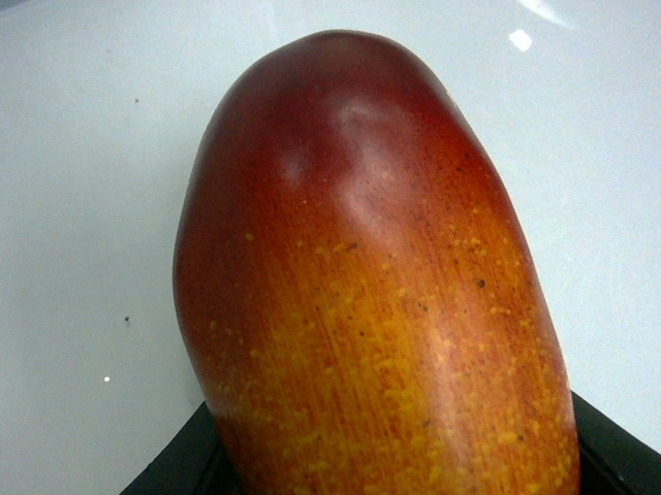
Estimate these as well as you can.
The camera sees the point at x=233, y=474 at a depth of 0.074 m.
The point at x=338, y=94 sits 0.065 m from the camera.
The camera sees the mango at x=372, y=299 at a depth of 0.058 m.
The distance between the lens and the point at x=585, y=477 is 0.069 m.
In the comparison between the point at x=595, y=295 and the point at x=210, y=259, the closer to the camera is the point at x=210, y=259.
The camera sees the point at x=209, y=42 at a depth of 0.135 m.
The distance from the mango at x=372, y=299 to the point at x=595, y=295 is 0.093 m.
The point at x=512, y=281 is at a depth of 0.064 m.
